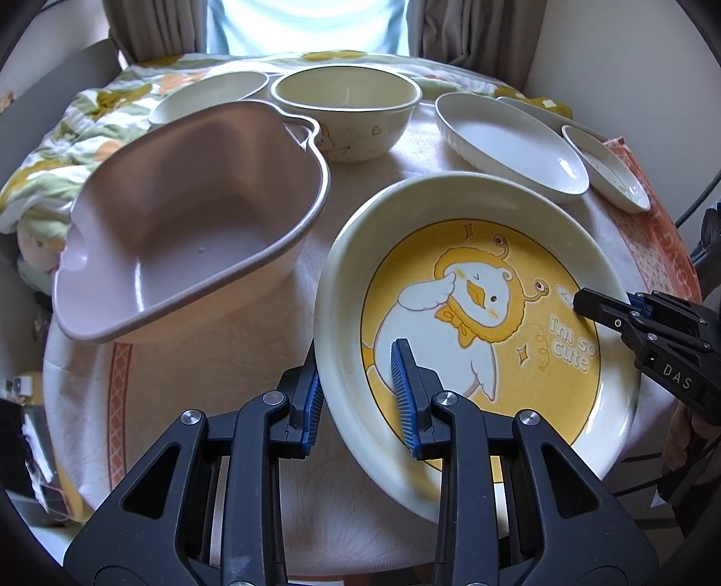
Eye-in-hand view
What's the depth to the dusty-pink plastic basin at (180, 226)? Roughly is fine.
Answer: roughly 16 cm
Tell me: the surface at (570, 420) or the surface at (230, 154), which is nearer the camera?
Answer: the surface at (570, 420)
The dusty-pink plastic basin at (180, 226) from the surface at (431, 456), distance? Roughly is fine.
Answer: roughly 19 cm
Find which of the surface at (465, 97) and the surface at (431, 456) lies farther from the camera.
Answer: the surface at (465, 97)
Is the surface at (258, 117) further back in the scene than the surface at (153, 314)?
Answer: yep
